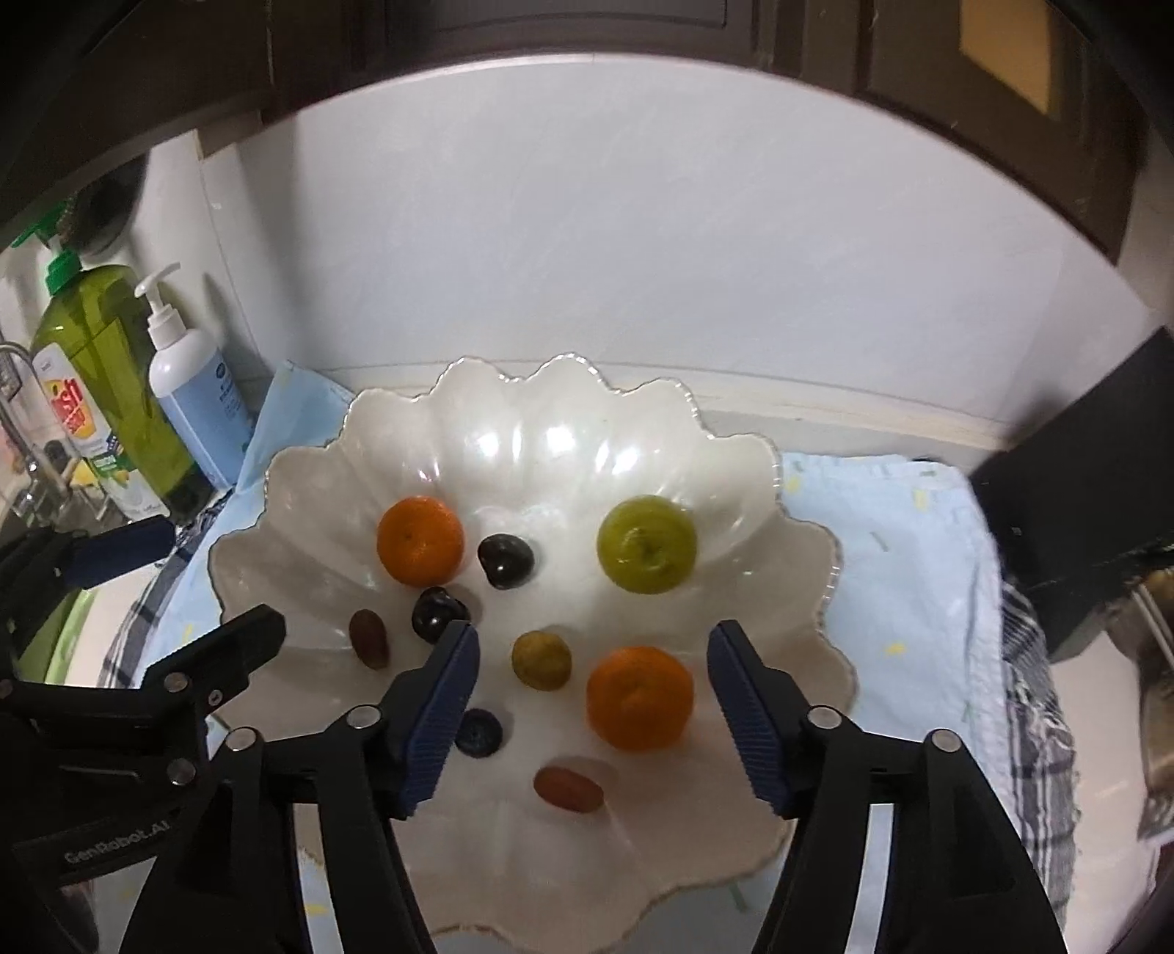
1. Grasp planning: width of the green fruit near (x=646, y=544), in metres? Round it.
That'd be about 0.05 m.
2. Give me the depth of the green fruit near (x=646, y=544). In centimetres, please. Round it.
It's roughly 20 cm from the lens.
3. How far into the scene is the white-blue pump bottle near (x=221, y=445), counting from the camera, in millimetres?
I'd say 244 mm.
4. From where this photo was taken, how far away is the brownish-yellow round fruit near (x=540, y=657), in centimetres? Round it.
The camera is 18 cm from the brownish-yellow round fruit near (x=540, y=657).
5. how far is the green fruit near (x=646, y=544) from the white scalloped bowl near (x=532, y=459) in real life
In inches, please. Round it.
Roughly 4 in.
